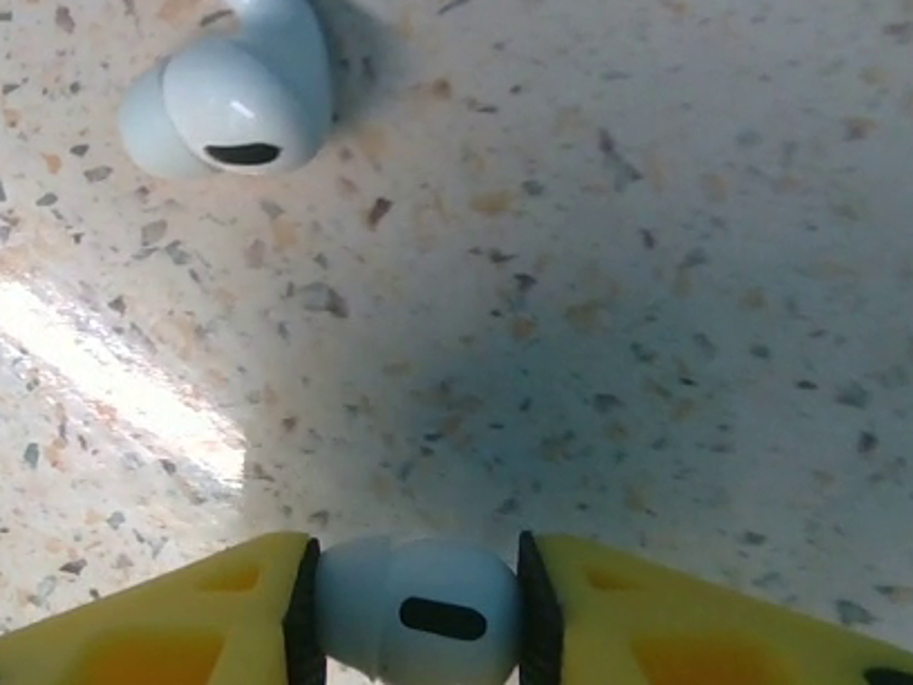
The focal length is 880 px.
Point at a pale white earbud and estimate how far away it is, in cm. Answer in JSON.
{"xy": [421, 614], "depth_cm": 8.3}
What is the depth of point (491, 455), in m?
0.101
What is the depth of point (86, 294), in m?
0.102
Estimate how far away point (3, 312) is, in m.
0.104
